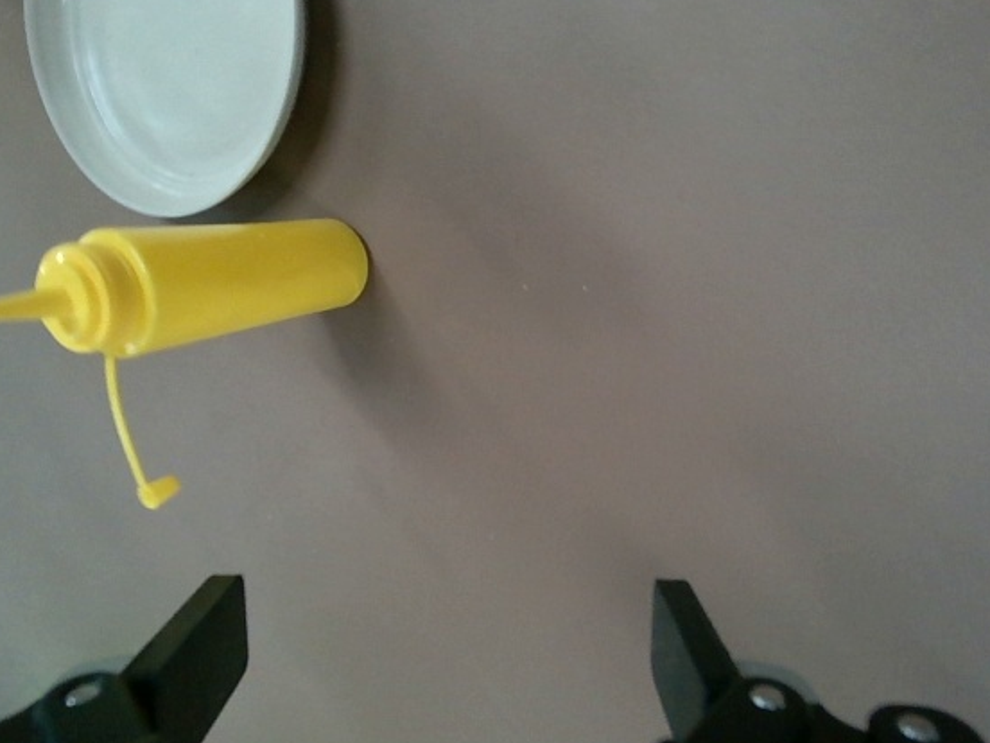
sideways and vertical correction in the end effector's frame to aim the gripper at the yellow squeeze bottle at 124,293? You'd move 11.9 cm to the left and 6.7 cm up.
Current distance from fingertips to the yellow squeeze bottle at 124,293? 16.1 cm, roughly.
